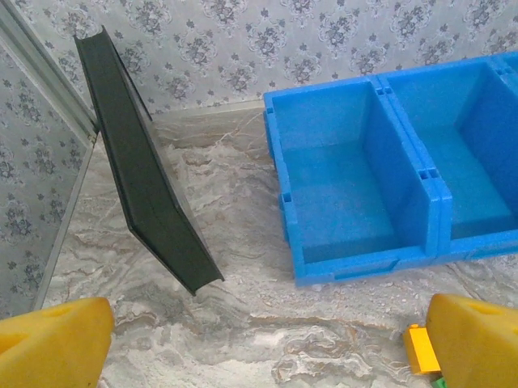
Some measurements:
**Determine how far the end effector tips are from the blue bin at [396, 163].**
32.7 cm

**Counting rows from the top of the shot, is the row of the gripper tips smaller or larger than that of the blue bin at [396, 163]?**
larger

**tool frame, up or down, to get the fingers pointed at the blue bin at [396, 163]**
down

